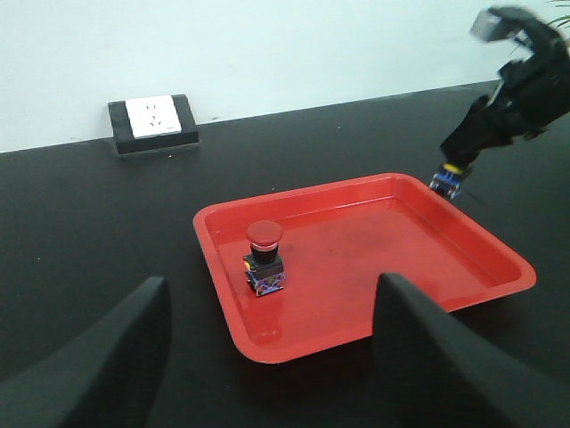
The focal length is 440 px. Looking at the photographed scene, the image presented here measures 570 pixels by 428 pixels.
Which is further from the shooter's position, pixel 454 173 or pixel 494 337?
pixel 454 173

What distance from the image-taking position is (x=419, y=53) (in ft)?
3.478

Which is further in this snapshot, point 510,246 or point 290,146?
point 290,146

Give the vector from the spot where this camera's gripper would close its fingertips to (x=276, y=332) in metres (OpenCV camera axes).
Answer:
(-0.001, 0.105, 0.317)

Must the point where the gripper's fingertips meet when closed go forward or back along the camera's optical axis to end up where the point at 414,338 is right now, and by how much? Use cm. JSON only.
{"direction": "back", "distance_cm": 2.6}

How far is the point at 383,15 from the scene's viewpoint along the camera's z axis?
97.3cm

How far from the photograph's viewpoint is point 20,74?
0.758 metres

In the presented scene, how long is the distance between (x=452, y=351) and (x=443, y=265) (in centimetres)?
47.8

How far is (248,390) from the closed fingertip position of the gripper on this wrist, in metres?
0.302

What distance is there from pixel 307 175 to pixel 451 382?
0.657 m

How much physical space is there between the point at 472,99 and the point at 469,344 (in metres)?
1.095

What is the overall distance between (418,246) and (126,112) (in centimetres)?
56.6

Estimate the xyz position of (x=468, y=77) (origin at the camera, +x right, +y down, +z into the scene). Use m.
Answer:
(0.497, -0.307, 1.159)

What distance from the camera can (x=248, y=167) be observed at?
2.485ft

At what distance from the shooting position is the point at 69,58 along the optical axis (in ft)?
2.543

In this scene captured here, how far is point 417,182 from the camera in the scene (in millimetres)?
644

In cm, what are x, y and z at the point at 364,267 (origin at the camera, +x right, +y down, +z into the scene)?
(10.3, 8.5, 52.4)

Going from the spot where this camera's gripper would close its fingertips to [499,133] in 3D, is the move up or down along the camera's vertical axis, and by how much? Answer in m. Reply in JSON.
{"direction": "up", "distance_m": 0.091}

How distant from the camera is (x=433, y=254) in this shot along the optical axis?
545 mm

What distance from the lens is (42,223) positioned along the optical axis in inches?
24.11

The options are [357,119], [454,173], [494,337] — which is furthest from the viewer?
[357,119]

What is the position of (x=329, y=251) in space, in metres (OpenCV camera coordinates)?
(0.064, 0.071, 0.548)

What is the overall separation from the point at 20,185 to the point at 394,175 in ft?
1.913

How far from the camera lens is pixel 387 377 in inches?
4.42

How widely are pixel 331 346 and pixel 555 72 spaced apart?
0.313 metres

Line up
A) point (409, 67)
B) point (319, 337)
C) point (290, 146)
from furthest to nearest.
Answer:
point (409, 67), point (290, 146), point (319, 337)

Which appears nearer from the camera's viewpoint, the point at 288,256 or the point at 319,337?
the point at 319,337
